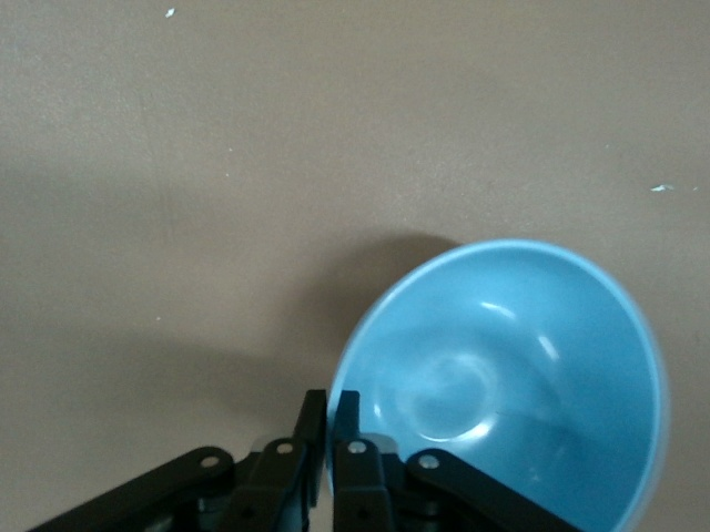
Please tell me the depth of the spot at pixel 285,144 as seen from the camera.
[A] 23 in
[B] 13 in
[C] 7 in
[C]
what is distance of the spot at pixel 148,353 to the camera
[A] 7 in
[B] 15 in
[A]
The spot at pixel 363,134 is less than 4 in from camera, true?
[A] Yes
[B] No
[B]
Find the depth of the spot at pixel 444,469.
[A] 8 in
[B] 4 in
[B]
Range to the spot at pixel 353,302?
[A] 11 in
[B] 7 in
[B]
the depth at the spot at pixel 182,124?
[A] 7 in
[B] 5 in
[A]
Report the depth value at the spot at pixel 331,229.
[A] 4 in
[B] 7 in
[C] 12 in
[B]
